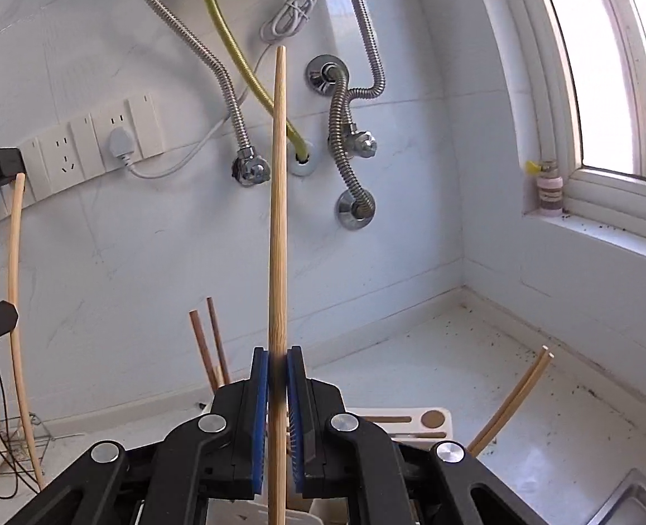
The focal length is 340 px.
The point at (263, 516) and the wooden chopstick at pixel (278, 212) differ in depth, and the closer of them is the wooden chopstick at pixel (278, 212).
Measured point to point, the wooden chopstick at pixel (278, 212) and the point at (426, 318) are 56 cm apart.
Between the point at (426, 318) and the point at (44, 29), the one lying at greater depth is the point at (426, 318).
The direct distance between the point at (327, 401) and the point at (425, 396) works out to 43 cm.
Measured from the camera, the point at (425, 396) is 46 cm away.
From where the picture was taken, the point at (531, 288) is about 48 cm away.
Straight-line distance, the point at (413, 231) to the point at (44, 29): 68 cm.
